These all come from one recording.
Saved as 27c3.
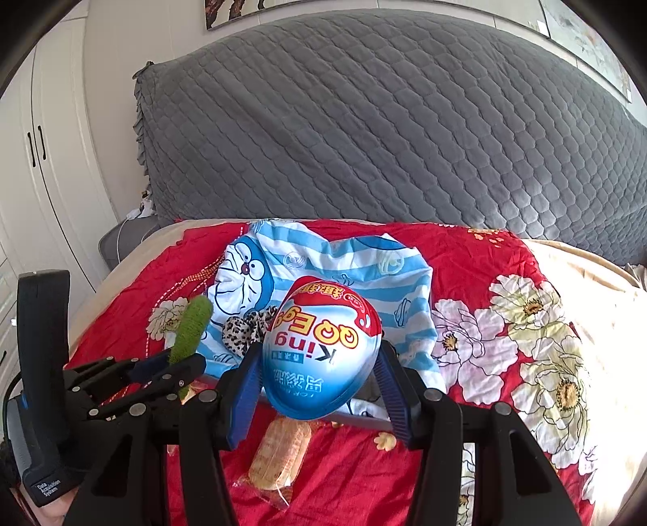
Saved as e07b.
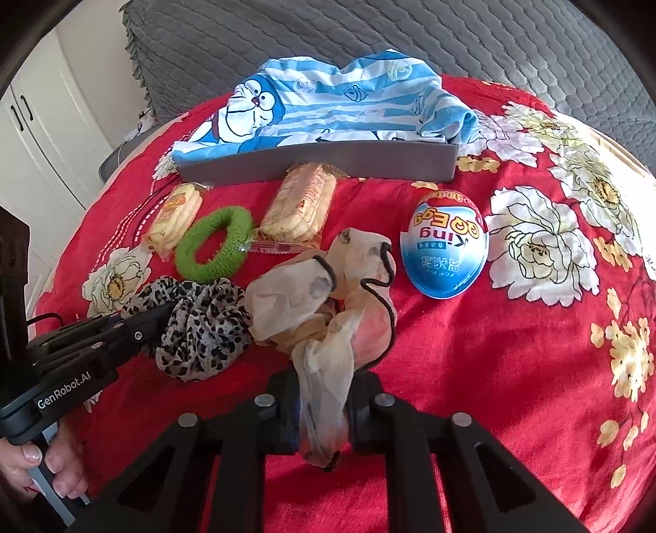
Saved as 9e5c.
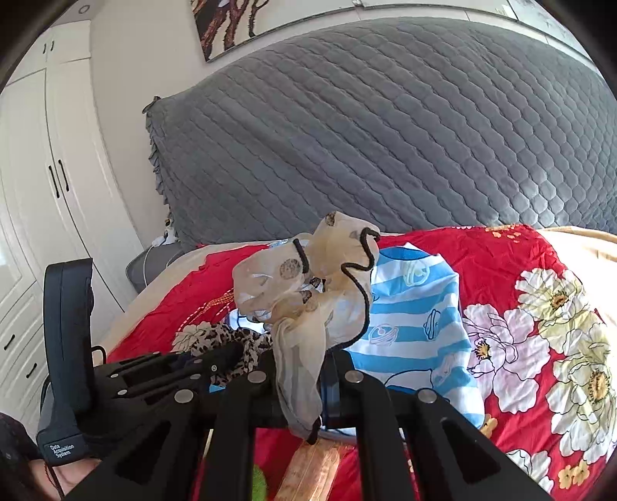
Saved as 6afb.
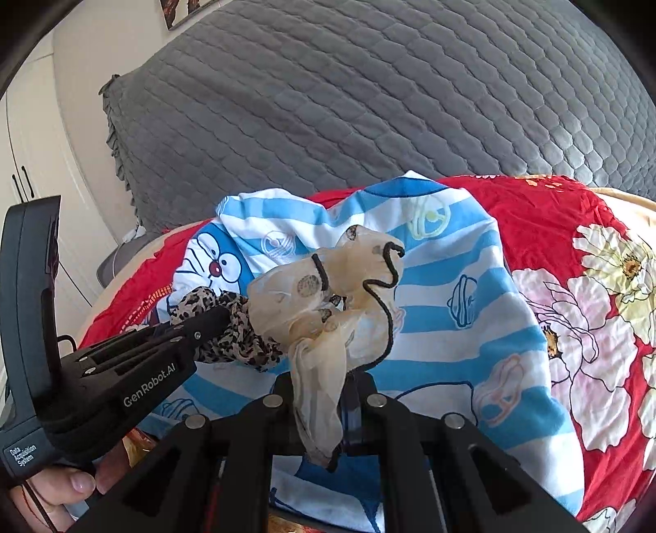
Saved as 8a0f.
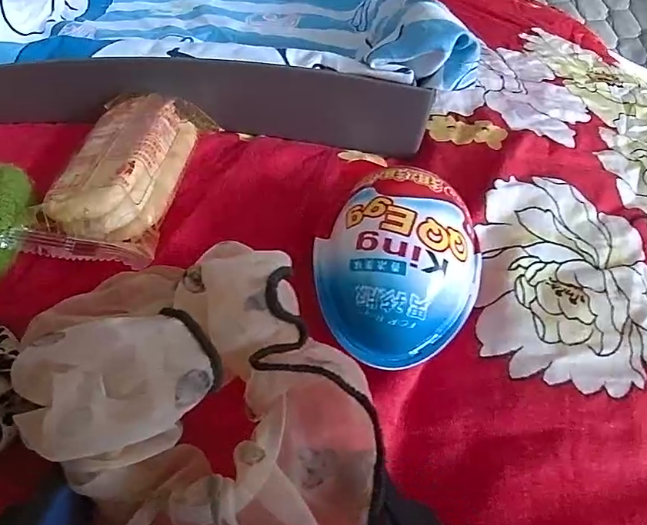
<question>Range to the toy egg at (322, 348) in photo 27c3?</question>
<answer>89 mm</answer>
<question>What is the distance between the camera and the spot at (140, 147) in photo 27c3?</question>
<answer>598 mm</answer>
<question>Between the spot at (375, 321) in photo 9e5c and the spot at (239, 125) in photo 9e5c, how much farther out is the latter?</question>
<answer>236 mm</answer>
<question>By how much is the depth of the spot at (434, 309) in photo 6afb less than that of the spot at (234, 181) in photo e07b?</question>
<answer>69 mm</answer>
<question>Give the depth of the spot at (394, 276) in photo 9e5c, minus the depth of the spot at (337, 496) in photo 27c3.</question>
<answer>135 mm</answer>
